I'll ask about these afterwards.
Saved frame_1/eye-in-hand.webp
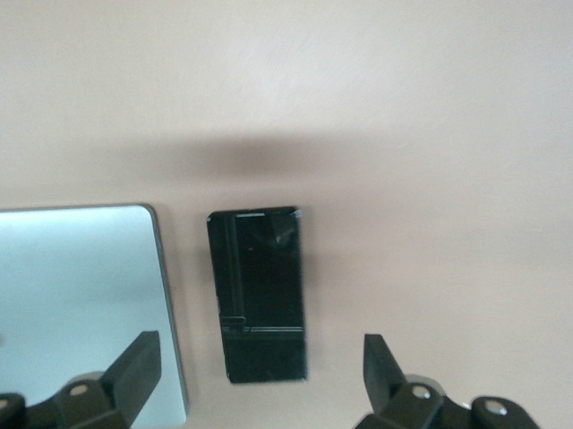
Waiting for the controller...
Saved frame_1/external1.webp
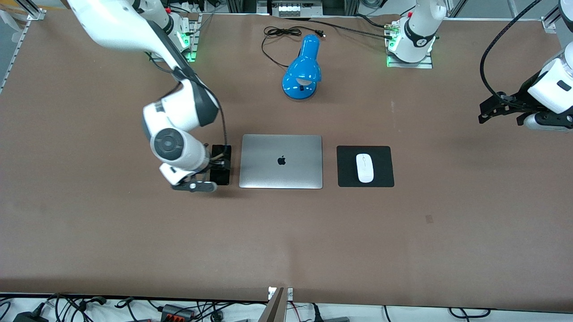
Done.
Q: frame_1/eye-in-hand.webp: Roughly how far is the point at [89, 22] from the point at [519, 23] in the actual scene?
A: 29.4 cm
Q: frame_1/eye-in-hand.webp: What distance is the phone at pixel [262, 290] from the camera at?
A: 28.2 cm
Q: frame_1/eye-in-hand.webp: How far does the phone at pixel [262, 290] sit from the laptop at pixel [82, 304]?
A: 14.8 cm
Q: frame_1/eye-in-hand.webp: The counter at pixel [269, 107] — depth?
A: 24.9 cm
